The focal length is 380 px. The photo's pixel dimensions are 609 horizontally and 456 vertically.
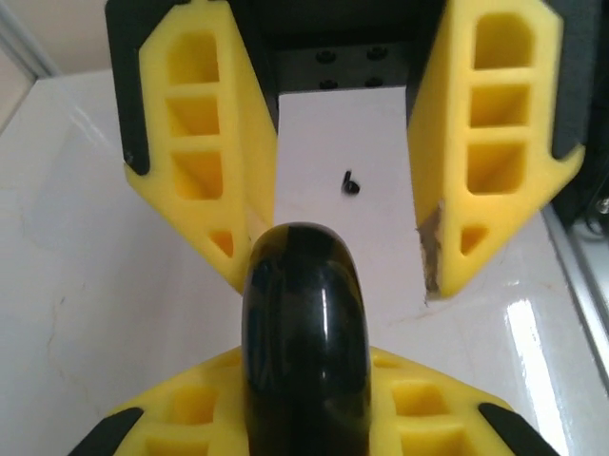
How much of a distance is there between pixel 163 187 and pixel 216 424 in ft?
0.157

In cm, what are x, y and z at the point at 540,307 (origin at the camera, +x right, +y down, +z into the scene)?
(19.2, 6.5, 30.2)

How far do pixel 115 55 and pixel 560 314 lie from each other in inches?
13.58

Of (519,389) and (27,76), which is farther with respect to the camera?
(27,76)

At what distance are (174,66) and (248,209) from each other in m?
0.034

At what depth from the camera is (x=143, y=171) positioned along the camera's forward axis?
79 mm

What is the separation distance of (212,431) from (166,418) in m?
0.011

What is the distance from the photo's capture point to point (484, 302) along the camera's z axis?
31.2cm

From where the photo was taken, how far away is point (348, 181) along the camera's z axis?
0.397 meters

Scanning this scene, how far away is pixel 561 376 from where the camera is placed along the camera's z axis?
274mm

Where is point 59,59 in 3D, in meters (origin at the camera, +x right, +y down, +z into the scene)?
(-0.446, -0.306, 0.672)

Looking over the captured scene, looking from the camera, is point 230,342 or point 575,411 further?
point 230,342

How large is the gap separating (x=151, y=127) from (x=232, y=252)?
31 mm

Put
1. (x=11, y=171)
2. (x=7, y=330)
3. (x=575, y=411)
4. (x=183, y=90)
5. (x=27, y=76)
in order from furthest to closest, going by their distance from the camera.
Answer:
(x=27, y=76) > (x=11, y=171) > (x=7, y=330) > (x=575, y=411) > (x=183, y=90)

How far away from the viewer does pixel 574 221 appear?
0.332 meters

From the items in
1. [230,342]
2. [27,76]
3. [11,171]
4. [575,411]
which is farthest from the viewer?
[27,76]

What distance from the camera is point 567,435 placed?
0.835 feet

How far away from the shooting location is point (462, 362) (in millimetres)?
290

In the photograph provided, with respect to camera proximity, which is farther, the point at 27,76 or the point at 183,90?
the point at 27,76

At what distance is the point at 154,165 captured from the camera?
0.260 feet

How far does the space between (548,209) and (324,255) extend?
0.362 m

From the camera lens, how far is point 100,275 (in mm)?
394

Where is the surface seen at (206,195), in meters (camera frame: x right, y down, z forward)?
(-0.025, -0.008, 0.093)
